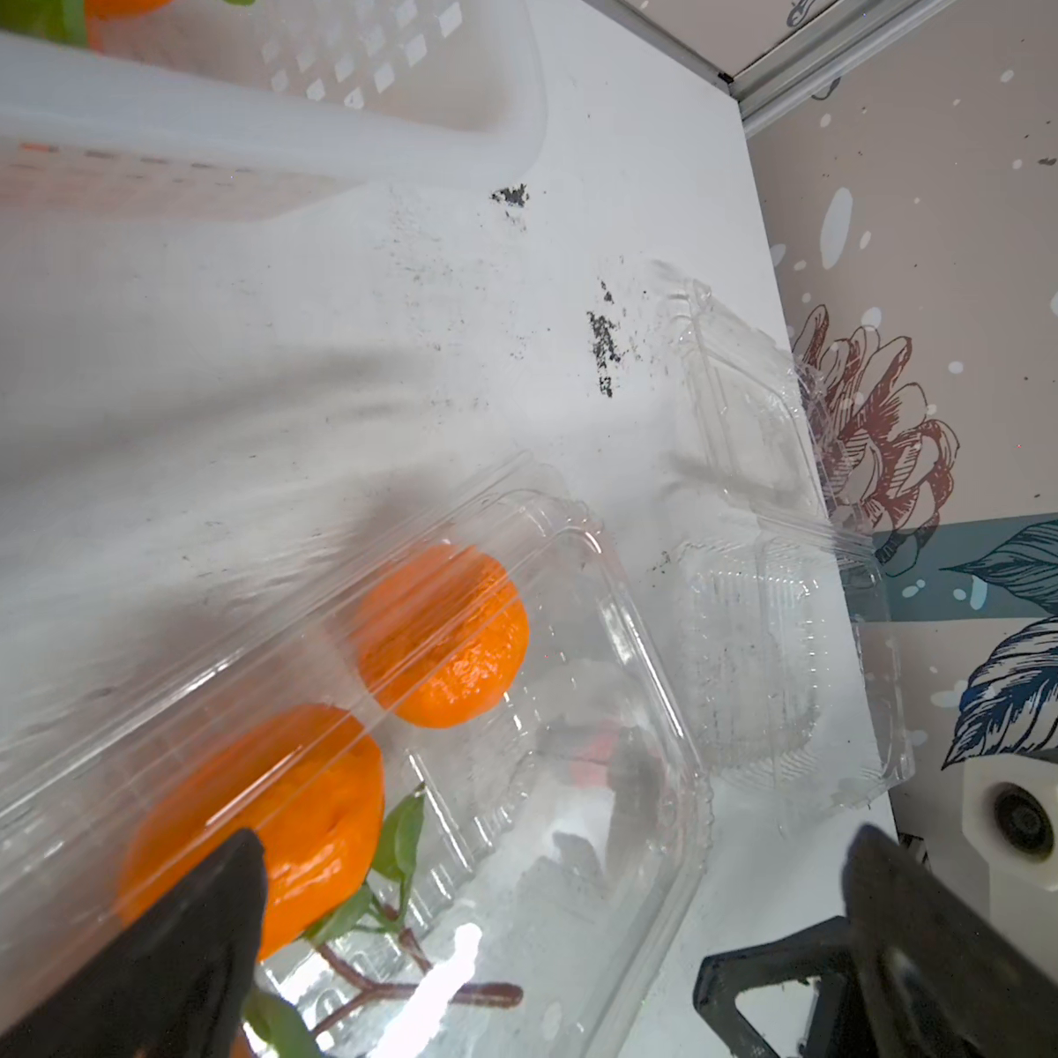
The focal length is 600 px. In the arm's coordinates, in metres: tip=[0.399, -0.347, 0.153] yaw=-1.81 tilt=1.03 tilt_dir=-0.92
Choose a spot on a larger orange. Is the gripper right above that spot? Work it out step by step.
Larger orange: at (311, 809)
Where the gripper would land: (311, 792)
Gap right in the picture: about 0.000 m
Gap up in the picture: about -0.004 m
Picture right, in the arm's axes = (cos(yaw), sin(yaw)) = (cos(-1.81), sin(-1.81)) = (-0.237, -0.972)
Picture up, in the arm's axes = (-sin(yaw), cos(yaw)) = (0.972, -0.237)
Move = gap right * picture right + gap up * picture up = 0.000 * (-0.237, -0.972) + (-0.004) * (0.972, -0.237) = (-0.004, 0.001) m
Goal = tip + move = (0.399, -0.347) + (-0.004, 0.001) = (0.395, -0.346) m
Length of the move = sqrt((-0.004)^2 + 0.001^2) = 0.004 m
Lined up (within 0.02 m)? 0.004 < 0.02, so yes
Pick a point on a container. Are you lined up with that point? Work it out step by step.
Container: at (552, 872)
Where the gripper would land: (311, 792)
Gap right in the picture: about 0.137 m
Gap up in the picture: about -0.051 m
Picture right, in the arm's axes = (cos(yaw), sin(yaw)) = (cos(-1.81), sin(-1.81)) = (-0.237, -0.972)
Picture up, in the arm's axes = (-sin(yaw), cos(yaw)) = (0.972, -0.237)
Move = gap right * picture right + gap up * picture up = 0.137 * (-0.237, -0.972) + (-0.051) * (0.972, -0.237) = (-0.082, -0.121) m
Goal = tip + move = (0.399, -0.347) + (-0.082, -0.121) = (0.317, -0.468) m
Length of the move = sqrt((-0.082)^2 + (-0.121)^2) = 0.146 m
Lined up (within 0.02 m)? 0.146 >= 0.02, so no
